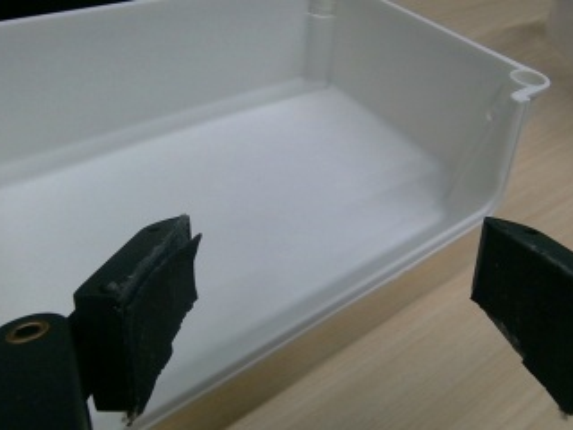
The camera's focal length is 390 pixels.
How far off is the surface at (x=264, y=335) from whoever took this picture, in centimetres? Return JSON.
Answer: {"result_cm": 16.2}
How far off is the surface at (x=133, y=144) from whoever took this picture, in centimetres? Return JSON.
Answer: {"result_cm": 27.4}
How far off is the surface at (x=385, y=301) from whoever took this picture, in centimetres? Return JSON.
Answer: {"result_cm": 19.1}
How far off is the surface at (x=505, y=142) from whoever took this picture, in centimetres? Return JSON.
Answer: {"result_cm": 18.4}
